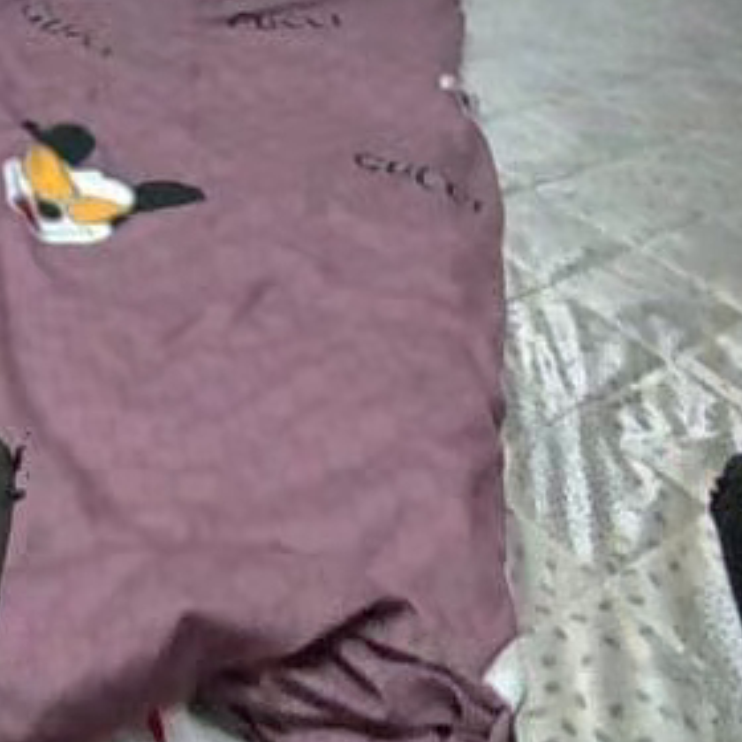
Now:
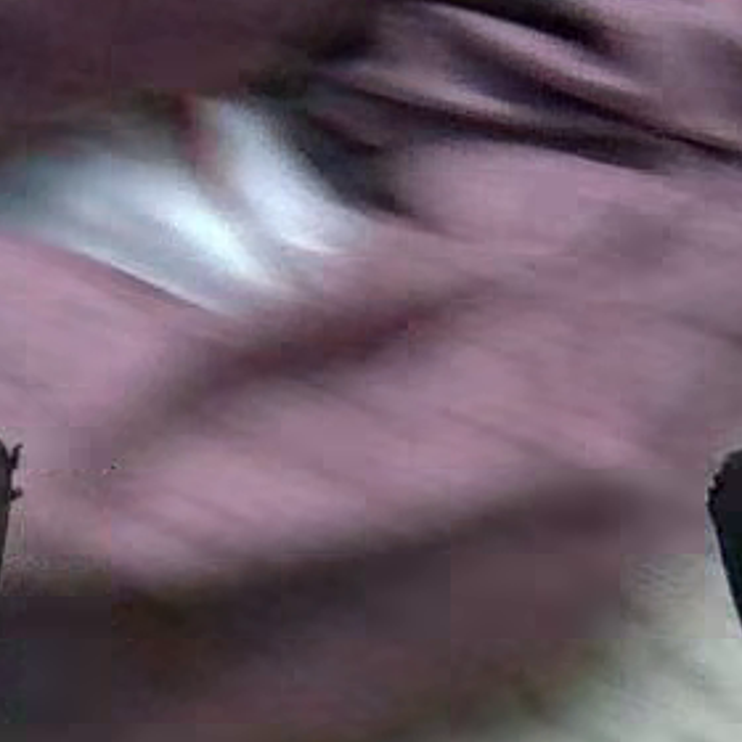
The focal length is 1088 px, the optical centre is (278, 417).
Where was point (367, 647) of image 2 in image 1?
out of view
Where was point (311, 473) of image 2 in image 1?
out of view
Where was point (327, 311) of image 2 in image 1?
out of view
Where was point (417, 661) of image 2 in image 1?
out of view
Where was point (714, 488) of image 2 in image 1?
on the gripper
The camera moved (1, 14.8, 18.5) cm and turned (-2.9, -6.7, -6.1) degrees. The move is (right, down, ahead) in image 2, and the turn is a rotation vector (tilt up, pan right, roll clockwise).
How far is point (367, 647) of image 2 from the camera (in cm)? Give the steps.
Match in image 1: out of view, so can't triangulate
Depth ≈ 15.4 cm
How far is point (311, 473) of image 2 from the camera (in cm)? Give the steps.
Match in image 1: out of view, so can't triangulate
Depth ≈ 13.8 cm
